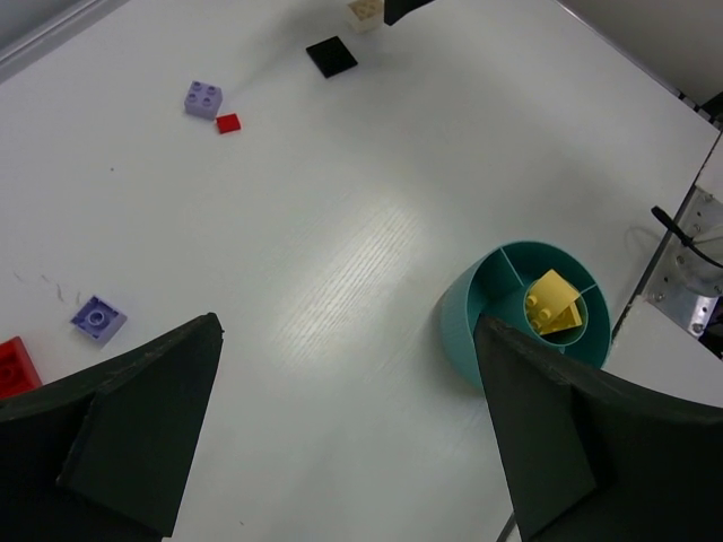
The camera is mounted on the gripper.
The sideways direction that takes the gripper away from the red brick located at (14, 367) is right.
The dish located at (458, 324) is, relative to the gripper in this image, on the right.
Looking at the yellow bricks, you'd find the gripper off to the left in this shot.
Left/right direction to push the lilac brick located at (98, 318) to the dish located at (458, 324): right.
